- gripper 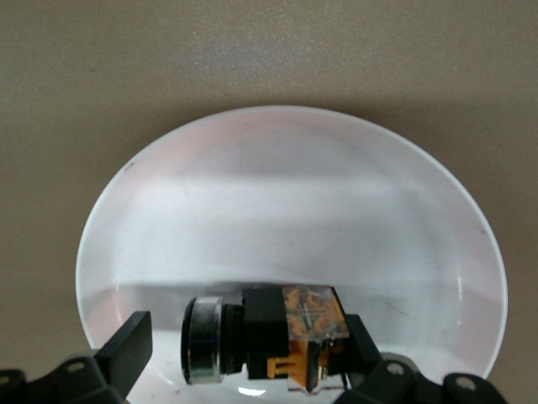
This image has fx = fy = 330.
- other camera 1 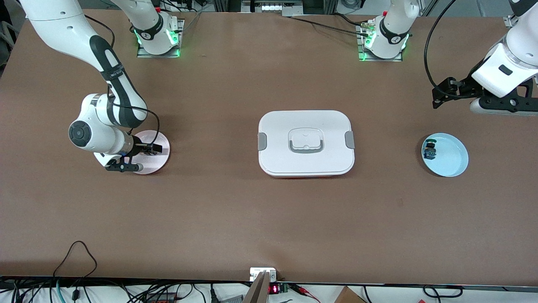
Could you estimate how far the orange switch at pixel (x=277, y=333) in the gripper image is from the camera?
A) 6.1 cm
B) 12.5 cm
B
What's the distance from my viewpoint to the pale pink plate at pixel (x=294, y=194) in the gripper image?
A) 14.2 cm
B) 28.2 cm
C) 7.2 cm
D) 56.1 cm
A
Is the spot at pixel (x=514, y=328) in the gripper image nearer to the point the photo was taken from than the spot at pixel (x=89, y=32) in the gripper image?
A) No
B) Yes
A
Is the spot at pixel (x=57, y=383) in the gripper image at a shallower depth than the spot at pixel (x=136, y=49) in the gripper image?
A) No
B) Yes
B
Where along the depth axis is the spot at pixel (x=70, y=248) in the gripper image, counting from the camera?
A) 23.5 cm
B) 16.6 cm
B
